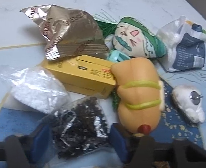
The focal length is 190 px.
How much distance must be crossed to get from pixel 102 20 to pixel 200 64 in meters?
0.183

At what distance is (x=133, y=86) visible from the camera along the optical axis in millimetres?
171

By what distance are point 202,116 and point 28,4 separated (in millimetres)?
312

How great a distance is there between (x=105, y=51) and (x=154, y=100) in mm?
90

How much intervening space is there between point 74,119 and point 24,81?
0.178 feet

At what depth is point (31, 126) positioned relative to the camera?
16.6 centimetres

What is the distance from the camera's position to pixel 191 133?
0.723 feet

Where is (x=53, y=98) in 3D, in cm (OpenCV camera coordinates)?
(-4.3, 1.3, 15.9)

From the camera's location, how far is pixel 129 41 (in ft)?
0.779

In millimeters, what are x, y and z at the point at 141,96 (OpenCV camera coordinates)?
(35, 11, 169)

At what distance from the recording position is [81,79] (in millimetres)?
183

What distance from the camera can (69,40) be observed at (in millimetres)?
192

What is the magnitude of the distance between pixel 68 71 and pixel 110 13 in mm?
192

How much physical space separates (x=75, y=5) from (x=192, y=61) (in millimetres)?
219

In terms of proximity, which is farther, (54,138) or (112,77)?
(112,77)

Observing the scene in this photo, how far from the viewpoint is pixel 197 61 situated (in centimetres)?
28.9

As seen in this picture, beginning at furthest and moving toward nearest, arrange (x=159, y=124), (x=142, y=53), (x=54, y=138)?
1. (x=142, y=53)
2. (x=159, y=124)
3. (x=54, y=138)

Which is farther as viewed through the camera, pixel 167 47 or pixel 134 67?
pixel 167 47

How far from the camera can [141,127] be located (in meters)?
0.172

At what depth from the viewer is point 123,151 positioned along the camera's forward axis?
0.110 metres

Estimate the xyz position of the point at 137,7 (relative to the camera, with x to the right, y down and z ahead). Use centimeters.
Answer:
(7.7, -16.3, 37.7)

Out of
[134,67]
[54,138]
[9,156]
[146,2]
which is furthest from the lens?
[146,2]

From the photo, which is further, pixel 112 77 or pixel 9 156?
pixel 112 77
